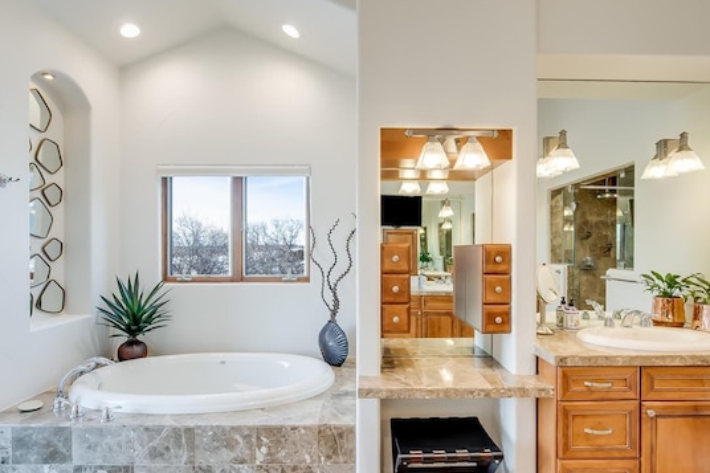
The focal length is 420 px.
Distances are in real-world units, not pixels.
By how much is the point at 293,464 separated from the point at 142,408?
874 mm

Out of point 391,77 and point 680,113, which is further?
point 680,113

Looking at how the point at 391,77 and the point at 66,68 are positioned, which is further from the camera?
the point at 66,68

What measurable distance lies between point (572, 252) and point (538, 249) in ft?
0.75

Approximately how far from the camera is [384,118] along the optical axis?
6.60 feet

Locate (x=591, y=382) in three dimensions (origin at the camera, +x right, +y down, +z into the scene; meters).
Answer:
(1.04, 0.64, 1.76)

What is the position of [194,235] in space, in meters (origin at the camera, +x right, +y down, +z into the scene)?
(-1.35, 0.00, 3.60)

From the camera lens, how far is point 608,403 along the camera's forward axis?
175cm

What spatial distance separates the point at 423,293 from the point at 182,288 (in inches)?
81.0

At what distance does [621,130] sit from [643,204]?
1.53 ft

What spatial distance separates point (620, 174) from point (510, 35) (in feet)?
3.76

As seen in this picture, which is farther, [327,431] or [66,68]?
[66,68]

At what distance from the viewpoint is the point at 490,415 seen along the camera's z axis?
7.54 ft

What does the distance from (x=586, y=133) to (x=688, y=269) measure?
1.00 meters

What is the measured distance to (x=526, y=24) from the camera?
2025 mm

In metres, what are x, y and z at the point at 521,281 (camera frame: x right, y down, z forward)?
(0.82, 0.22, 2.00)

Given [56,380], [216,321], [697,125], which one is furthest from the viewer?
[216,321]

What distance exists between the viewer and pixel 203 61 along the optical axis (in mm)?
3515

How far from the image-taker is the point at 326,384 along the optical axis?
2.63 m

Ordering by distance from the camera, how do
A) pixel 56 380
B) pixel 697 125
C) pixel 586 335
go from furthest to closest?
1. pixel 56 380
2. pixel 697 125
3. pixel 586 335

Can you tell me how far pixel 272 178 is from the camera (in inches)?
141

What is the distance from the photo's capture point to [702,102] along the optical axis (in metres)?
2.38

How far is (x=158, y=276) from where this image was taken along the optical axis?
350cm
